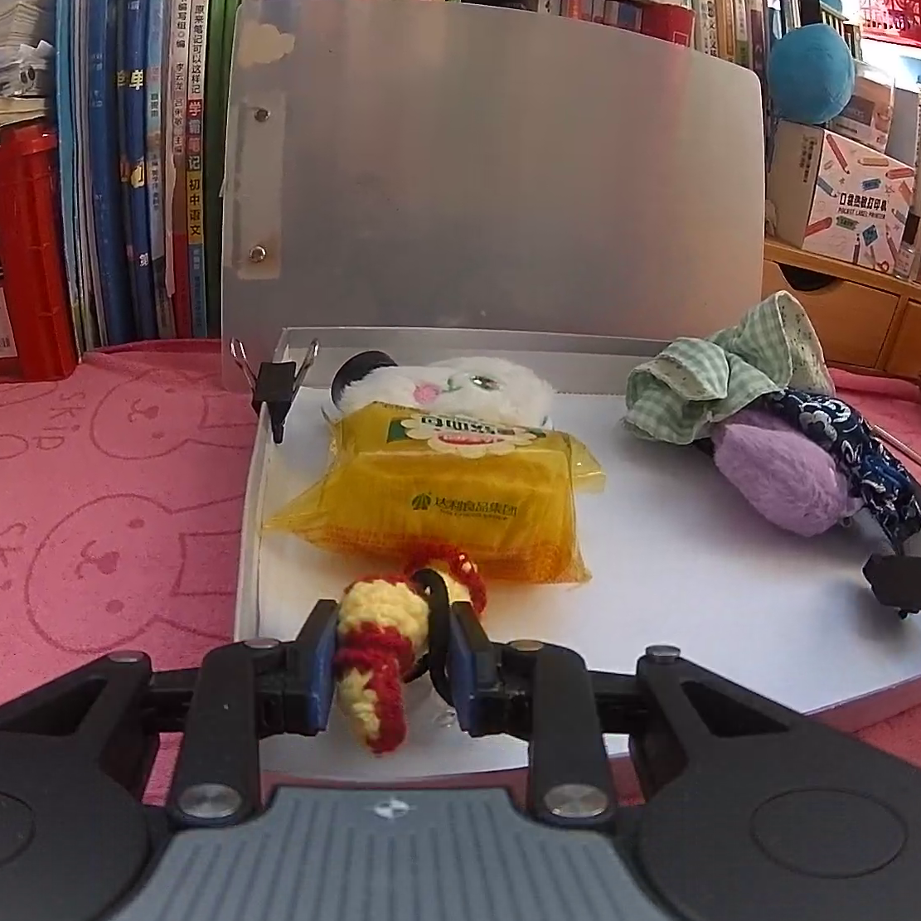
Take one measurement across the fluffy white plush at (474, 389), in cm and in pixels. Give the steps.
Actual size ≈ 8.2 cm
Edges: (354, 381), (553, 395)
Size in pixels = √((553 - 354)² + (395 - 381)²) = 199 px
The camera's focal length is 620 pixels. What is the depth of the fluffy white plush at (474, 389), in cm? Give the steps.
Distance from the camera = focal length · actual size / size in pixels = 620 · 8.2 / 199 = 25.5 cm
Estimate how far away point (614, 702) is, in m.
0.093
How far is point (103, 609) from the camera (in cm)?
18.8
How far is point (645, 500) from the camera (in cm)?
25.1
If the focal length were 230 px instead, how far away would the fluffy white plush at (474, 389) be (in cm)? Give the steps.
Distance from the camera = focal length · actual size / size in pixels = 230 · 8.2 / 199 = 9.5 cm
